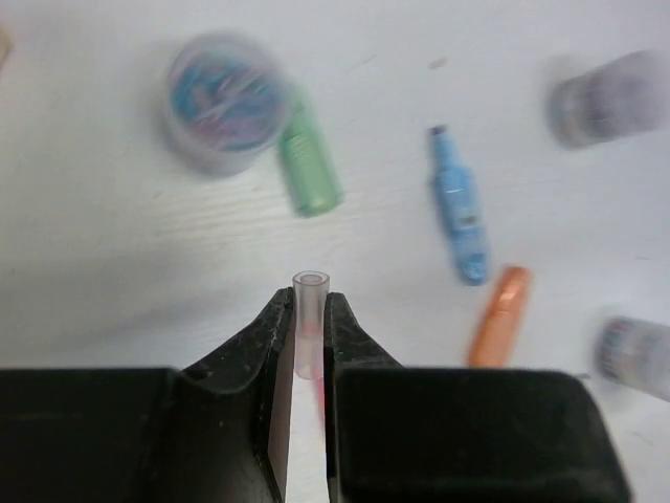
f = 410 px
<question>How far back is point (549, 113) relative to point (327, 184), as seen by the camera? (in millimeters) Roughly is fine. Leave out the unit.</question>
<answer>81</answer>
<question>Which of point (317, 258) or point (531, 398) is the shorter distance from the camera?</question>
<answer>point (531, 398)</answer>
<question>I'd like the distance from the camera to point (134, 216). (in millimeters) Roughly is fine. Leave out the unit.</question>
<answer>228</answer>
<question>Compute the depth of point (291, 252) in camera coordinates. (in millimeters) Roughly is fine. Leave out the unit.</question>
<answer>260</answer>
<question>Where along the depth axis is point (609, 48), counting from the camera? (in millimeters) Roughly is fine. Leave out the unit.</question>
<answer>365</answer>
